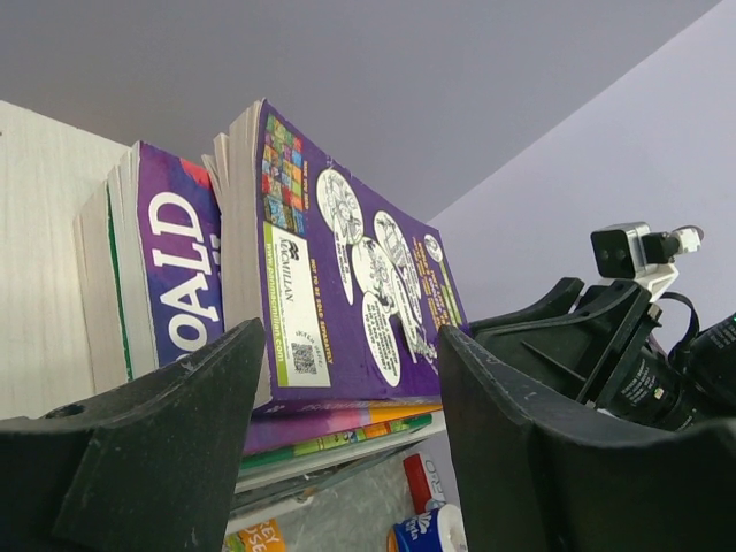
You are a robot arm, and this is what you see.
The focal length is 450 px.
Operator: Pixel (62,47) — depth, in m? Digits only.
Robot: 0.386
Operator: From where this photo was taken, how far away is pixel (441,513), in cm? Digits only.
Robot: 68.6
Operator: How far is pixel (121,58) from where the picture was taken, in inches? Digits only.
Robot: 16.3
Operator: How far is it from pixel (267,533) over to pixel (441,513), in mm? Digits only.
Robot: 281
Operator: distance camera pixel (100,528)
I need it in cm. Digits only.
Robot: 6.6
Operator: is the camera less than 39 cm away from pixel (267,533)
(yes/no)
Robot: No
